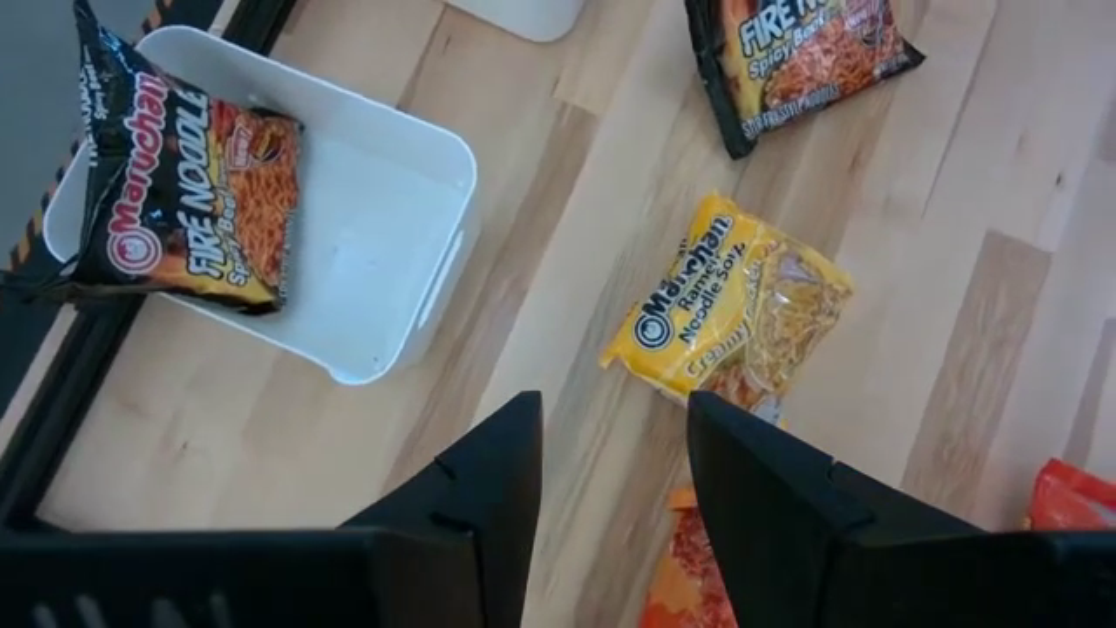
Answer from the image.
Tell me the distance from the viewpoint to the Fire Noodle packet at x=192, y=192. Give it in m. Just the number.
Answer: 0.297
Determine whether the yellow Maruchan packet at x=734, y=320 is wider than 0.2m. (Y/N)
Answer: N
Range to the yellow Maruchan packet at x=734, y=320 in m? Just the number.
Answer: 0.325
